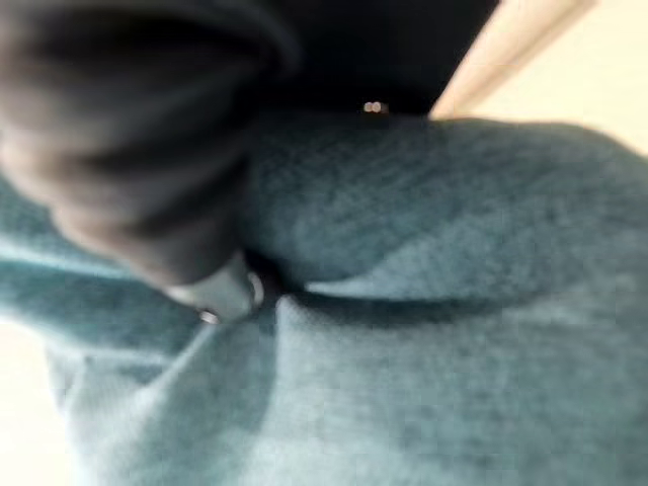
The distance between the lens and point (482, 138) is 7cm.
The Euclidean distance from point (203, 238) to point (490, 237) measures 6cm.
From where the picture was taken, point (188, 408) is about 9cm away.
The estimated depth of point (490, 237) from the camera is 7cm.
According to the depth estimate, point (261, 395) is 8cm from the camera.
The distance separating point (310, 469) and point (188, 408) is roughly 4cm.
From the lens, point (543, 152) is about 7cm away.
